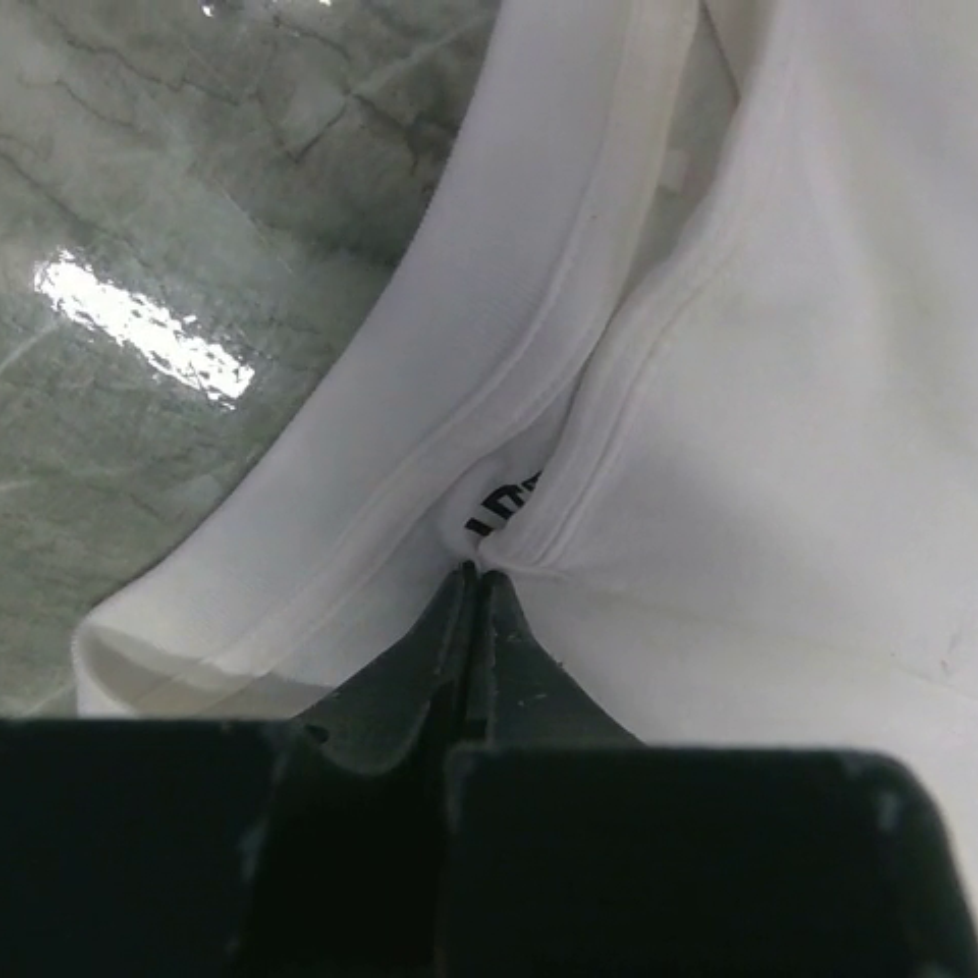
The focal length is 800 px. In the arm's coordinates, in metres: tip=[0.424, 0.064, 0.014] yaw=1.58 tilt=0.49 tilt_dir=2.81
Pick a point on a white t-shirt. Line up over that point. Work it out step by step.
White t-shirt: at (848, 443)
Where the gripper would land: (480, 586)
Gap right in the picture ~ 0.068 m
Gap up in the picture ~ 0.026 m
Picture right, in the arm's axes = (cos(yaw), sin(yaw)) = (cos(1.58), sin(1.58)) = (-0.009, 1.000)
Picture up, in the arm's axes = (-sin(yaw), cos(yaw)) = (-1.000, -0.009)
Move = gap right * picture right + gap up * picture up = 0.068 * (-0.009, 1.000) + 0.026 * (-1.000, -0.009) = (-0.027, 0.068) m
Goal = tip + move = (0.424, 0.064) + (-0.027, 0.068) = (0.397, 0.132) m
Length of the move = sqrt((-0.027)**2 + 0.068**2) = 0.073 m
Lined up already (within 0.02 m)? 0.073 >= 0.02, so no
